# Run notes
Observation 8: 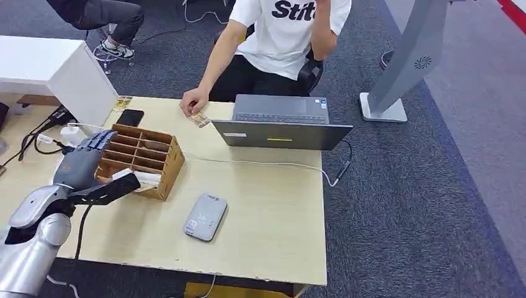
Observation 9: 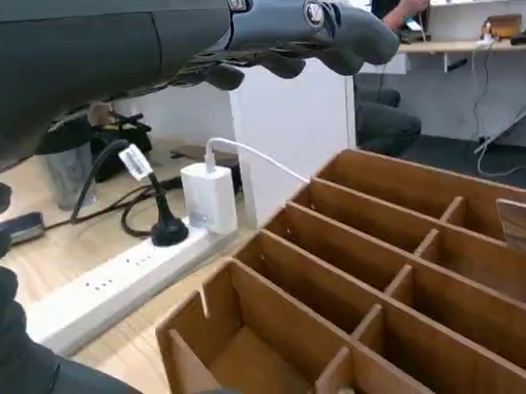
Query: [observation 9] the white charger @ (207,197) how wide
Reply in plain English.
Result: The span of the white charger @ (207,197) from edge to edge is 5.4cm.
